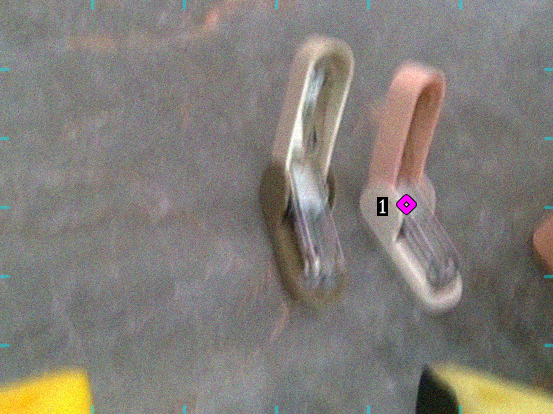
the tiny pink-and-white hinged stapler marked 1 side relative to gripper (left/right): right
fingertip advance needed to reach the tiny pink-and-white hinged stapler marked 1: 16.1 cm
